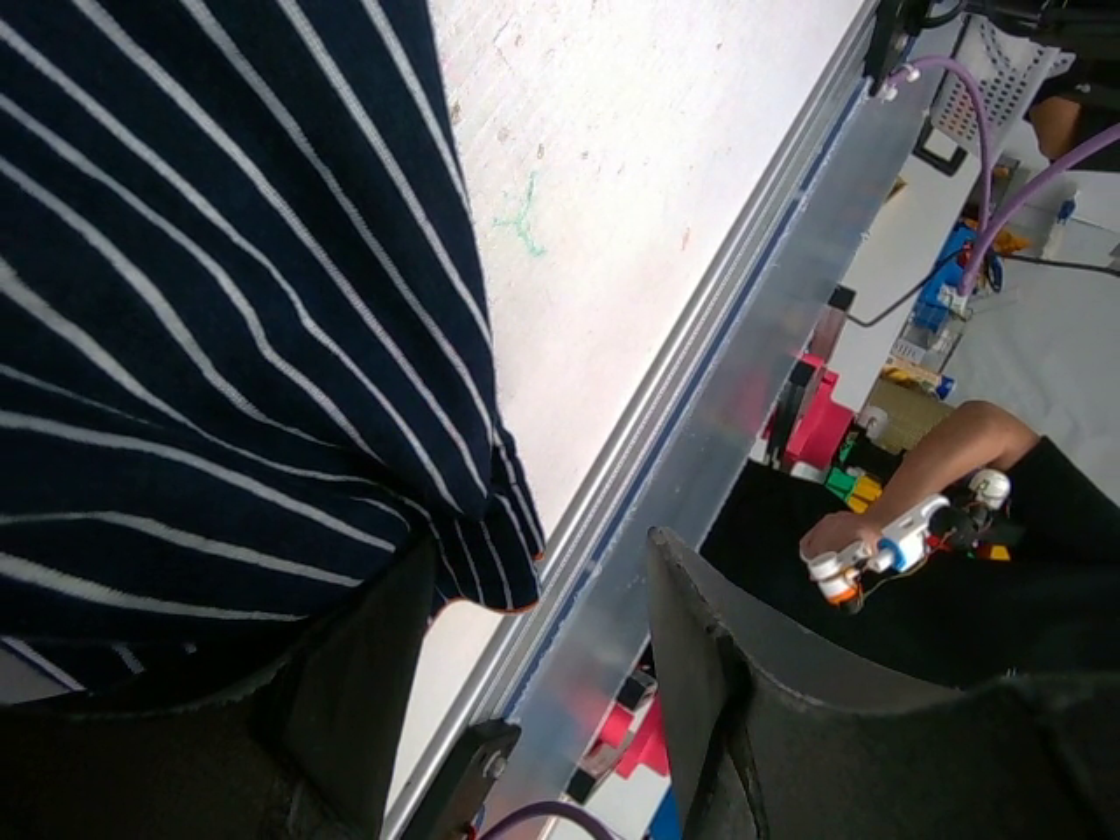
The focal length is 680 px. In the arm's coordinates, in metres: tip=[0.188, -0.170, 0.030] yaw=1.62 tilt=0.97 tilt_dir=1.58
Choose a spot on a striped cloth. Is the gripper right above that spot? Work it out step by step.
Striped cloth: at (247, 359)
Going straight down, the gripper lands at: (420, 469)
Gap right in the image ≈ -0.033 m
Gap up in the image ≈ 0.074 m
Image right, in the arm's axes = (cos(yaw), sin(yaw)) = (cos(1.62), sin(1.62)) = (-0.049, 0.999)
Image up, in the arm's axes = (-sin(yaw), cos(yaw)) = (-0.999, -0.049)
Move = gap right × image right + gap up × image up = -0.033 × (-0.049, 0.999) + 0.074 × (-0.999, -0.049) = (-0.072, -0.037) m
Goal = tip + move = (0.188, -0.170) + (-0.072, -0.037) = (0.116, -0.207) m
Distance to move = √((-0.072)² + (-0.037)²) = 0.081 m
Lined up (within 0.02 m)? 0.081 ≥ 0.02, so no
